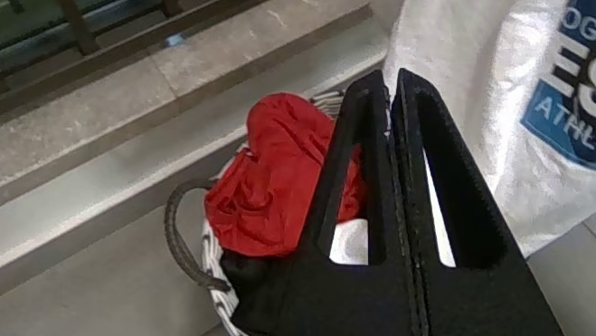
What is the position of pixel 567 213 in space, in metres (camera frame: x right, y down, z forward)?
(0.252, 0.042, 0.545)

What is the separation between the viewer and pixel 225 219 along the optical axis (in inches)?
28.32

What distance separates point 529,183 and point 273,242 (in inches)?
11.55

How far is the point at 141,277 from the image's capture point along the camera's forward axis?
113.2cm

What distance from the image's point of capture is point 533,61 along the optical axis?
514 mm

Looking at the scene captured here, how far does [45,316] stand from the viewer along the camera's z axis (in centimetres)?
111.9

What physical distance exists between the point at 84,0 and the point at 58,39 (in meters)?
0.072

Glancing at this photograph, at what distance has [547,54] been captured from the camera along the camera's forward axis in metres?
0.507

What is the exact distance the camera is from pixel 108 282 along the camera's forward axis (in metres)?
1.124

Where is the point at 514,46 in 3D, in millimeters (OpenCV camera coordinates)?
(194, -109, 513)

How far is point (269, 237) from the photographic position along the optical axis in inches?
27.40

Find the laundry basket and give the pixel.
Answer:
(219, 297)

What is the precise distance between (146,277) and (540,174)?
31.44 inches

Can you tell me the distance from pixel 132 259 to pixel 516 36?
85.1cm

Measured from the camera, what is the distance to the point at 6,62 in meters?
0.904
